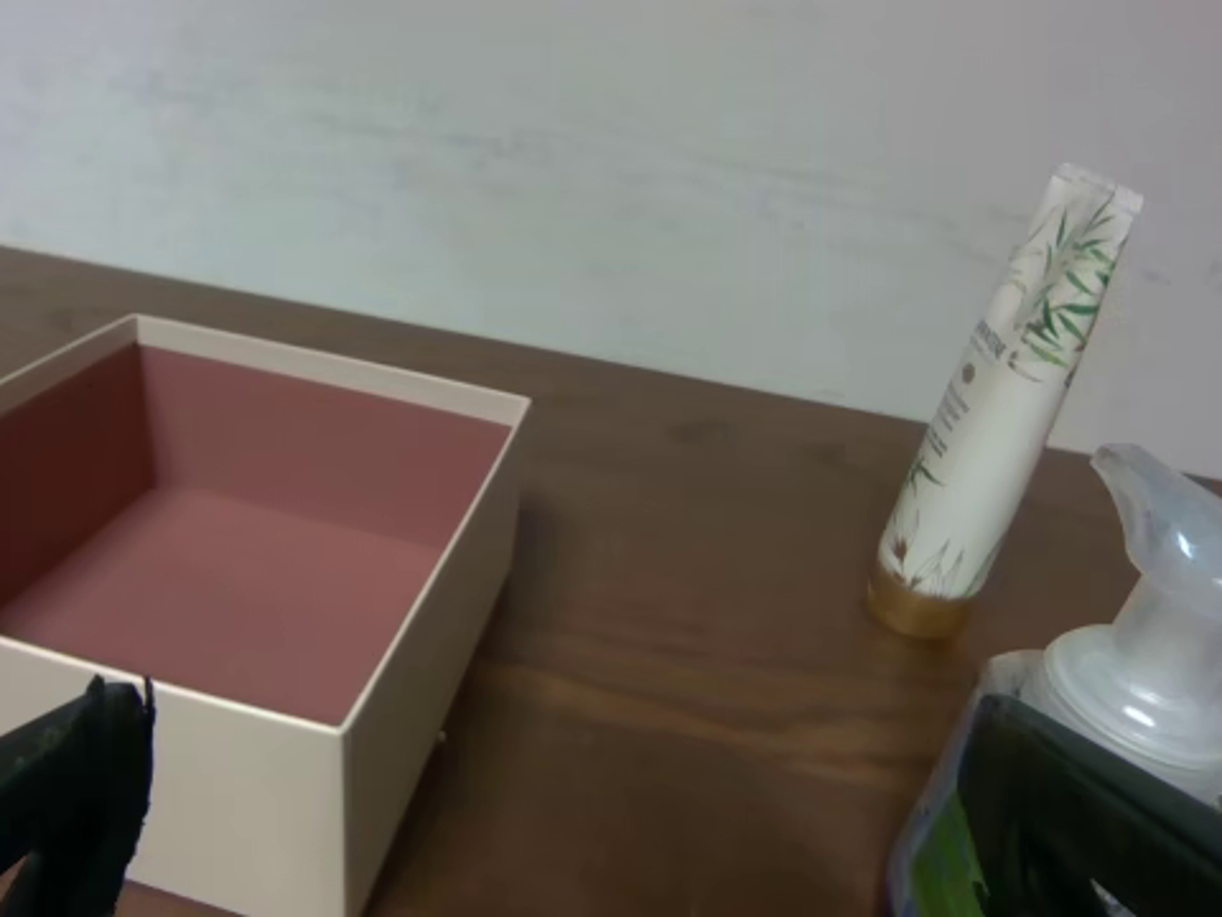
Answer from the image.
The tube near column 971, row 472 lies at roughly 13.2 inches from the camera.
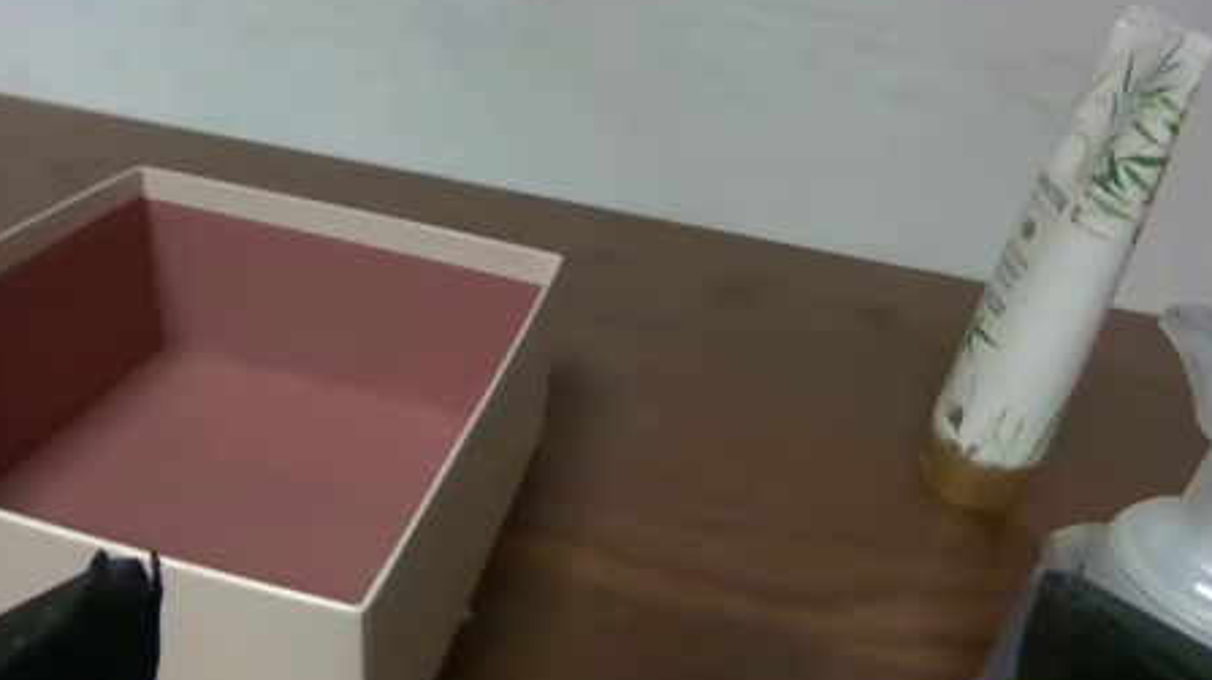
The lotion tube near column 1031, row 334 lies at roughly 13.2 inches from the camera.
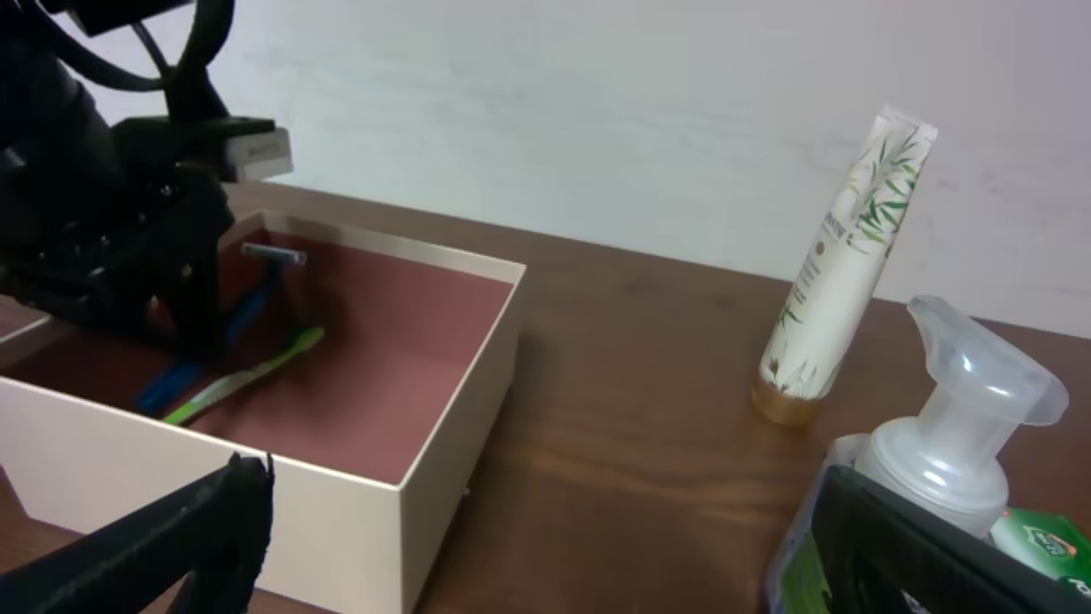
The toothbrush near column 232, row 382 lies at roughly 13.6 inches from the camera.
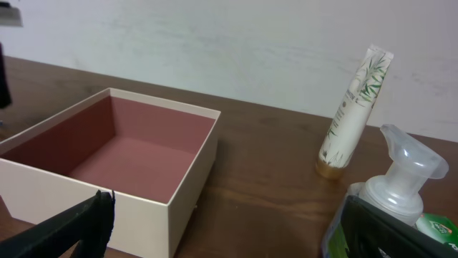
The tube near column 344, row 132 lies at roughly 13.2 inches from the camera.
